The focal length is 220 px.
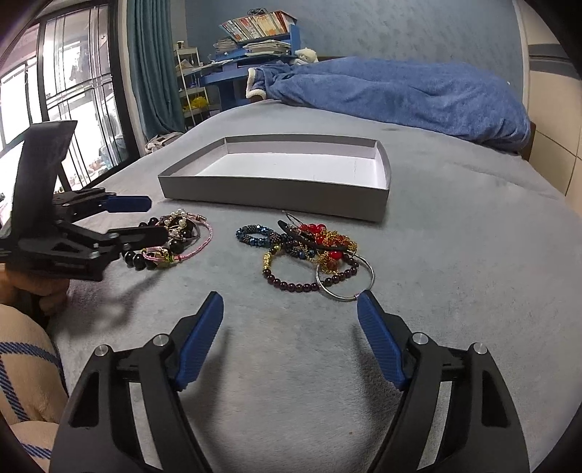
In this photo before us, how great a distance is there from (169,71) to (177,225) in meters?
2.25

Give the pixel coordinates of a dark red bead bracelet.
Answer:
(300, 287)

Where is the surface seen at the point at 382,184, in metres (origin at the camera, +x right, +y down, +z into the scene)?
(0.112, -0.065, 0.243)

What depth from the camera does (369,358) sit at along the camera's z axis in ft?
0.37

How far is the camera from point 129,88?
1.27 metres

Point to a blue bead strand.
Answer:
[255, 234]

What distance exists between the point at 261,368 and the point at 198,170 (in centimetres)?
33.4

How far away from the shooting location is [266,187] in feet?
0.73

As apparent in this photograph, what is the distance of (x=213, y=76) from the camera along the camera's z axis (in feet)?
4.44

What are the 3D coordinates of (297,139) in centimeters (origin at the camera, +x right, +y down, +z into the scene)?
(1.6, -17.5, 36.3)

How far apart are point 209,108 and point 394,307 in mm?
2437

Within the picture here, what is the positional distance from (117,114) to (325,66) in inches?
73.62

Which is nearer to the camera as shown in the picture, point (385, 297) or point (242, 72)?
point (385, 297)

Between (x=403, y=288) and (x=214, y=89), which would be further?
(x=214, y=89)

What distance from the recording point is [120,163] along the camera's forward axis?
1.62 metres

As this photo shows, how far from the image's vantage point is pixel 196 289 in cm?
16.1

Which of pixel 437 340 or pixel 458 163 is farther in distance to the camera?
pixel 458 163

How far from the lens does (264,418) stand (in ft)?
0.29

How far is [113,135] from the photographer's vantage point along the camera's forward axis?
1.48 metres

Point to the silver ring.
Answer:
[346,280]
